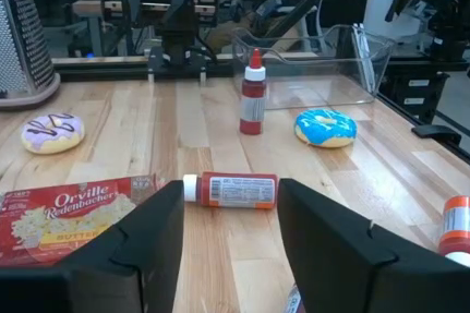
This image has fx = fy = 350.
I'd like to know the width of the donut located at <325, 129>. (in centimeters) -> 7.9
